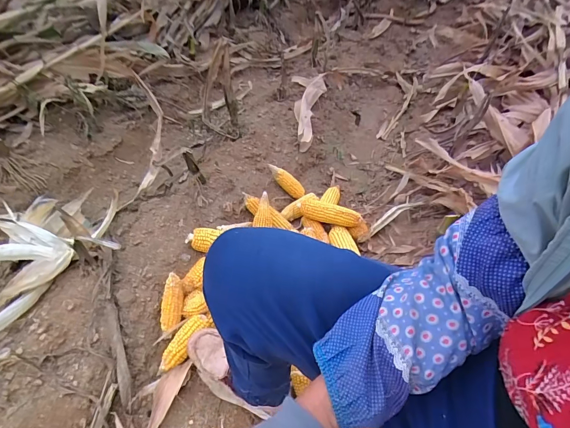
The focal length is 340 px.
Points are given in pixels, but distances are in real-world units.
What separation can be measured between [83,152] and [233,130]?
0.516 meters

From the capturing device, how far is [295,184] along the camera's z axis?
106.2cm

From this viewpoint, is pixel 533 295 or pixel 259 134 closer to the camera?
pixel 533 295

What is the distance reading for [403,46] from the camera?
1862 mm

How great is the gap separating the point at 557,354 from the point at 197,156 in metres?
1.166

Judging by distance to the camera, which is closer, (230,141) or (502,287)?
(502,287)

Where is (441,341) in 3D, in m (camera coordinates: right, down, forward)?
(0.134, 0.110, 0.283)

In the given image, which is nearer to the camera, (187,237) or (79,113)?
(187,237)

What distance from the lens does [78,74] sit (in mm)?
1257

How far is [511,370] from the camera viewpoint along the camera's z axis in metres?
0.223

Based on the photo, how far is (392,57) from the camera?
5.776 ft

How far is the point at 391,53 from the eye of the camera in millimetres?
1789

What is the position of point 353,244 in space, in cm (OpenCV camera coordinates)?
(18.9, 8.5, 92.7)

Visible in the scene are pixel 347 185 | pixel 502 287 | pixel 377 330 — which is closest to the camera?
pixel 502 287

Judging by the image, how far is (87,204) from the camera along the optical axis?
3.579ft

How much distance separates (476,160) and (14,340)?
1.276 m

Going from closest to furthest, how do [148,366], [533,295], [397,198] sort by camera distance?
[533,295] < [148,366] < [397,198]

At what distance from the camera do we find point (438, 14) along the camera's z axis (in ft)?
7.009

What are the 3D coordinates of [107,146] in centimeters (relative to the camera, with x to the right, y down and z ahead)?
(-63.5, -24.2, 121.7)

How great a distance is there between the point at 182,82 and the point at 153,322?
1138mm

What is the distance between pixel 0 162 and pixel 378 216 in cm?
114.9

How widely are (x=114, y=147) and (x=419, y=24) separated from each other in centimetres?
193.2

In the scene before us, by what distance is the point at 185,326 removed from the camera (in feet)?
2.354
